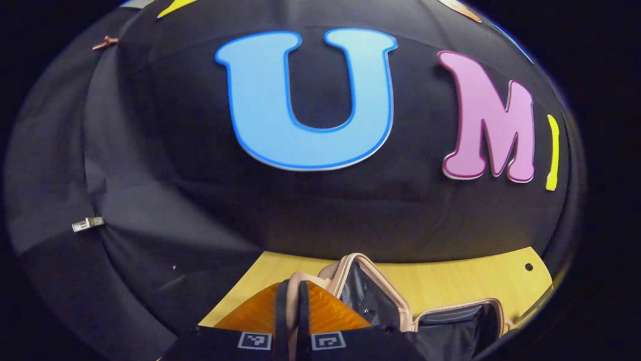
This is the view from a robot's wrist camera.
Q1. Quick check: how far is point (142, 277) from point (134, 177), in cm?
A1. around 34.9 cm

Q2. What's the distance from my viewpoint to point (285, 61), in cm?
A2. around 28.7 cm

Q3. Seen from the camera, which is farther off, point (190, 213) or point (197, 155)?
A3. point (190, 213)

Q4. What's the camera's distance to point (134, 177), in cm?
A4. around 35.5 cm

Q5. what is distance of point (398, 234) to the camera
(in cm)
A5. around 43.0 cm

